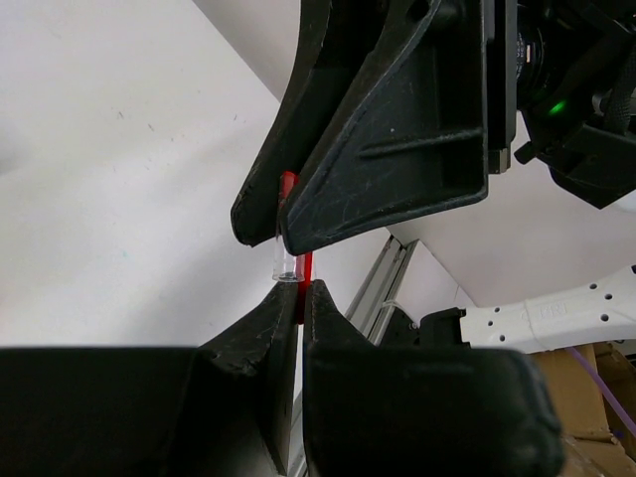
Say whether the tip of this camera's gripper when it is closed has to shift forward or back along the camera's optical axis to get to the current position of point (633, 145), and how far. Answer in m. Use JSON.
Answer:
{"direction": "forward", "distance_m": 0.044}

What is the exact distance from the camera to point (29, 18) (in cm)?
45.9

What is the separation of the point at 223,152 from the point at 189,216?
130 mm

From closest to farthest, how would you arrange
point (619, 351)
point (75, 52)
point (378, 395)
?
point (378, 395)
point (75, 52)
point (619, 351)

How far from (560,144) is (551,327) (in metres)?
0.29

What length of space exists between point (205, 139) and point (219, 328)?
0.27 metres

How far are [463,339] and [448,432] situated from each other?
1.614 ft

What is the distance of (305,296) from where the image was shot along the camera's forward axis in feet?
0.40

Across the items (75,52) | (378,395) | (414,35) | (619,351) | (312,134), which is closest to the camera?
(378,395)

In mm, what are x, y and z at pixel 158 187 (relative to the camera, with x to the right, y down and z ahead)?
(-193, -66, 471)

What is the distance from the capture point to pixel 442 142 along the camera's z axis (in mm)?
131

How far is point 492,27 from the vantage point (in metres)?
0.13

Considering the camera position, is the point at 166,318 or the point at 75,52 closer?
the point at 166,318

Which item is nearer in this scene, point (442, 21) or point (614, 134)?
point (442, 21)

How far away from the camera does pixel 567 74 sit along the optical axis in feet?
0.66

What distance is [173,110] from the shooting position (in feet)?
1.77

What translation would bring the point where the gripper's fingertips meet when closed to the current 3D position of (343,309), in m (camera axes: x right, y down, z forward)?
(0.044, 0.084, 0.434)

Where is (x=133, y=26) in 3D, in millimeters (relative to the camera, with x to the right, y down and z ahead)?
(-267, -312, 558)

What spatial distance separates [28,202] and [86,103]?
0.497 ft

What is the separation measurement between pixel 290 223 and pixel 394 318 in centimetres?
55.8

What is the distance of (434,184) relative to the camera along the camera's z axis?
141mm

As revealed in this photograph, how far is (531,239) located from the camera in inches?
26.96

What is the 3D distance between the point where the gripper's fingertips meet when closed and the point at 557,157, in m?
0.16

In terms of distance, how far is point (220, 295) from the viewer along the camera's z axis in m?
0.46

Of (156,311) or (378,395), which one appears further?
(156,311)

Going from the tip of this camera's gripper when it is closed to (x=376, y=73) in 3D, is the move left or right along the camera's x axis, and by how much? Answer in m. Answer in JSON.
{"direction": "right", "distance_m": 0.024}

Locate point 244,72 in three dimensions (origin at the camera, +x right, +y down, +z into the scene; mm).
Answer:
(-127, -296, 676)
